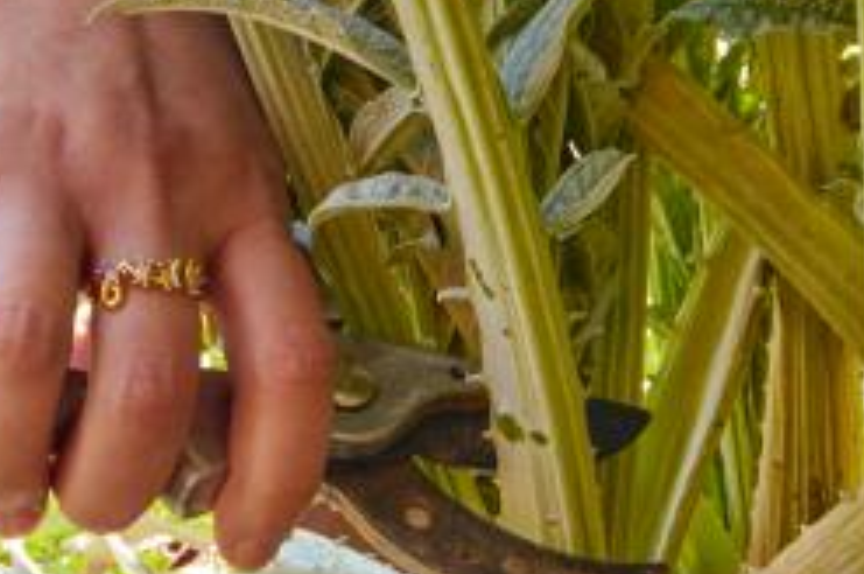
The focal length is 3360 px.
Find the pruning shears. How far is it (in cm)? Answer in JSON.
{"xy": [362, 425], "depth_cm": 61.9}
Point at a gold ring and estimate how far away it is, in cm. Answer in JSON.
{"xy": [145, 278], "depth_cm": 59.9}
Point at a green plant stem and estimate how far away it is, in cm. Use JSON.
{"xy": [264, 47], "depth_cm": 63.0}
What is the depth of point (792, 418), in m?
0.69
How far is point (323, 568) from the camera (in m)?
0.79
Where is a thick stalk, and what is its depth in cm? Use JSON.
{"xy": [799, 330], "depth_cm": 67.7}
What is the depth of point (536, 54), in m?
0.59
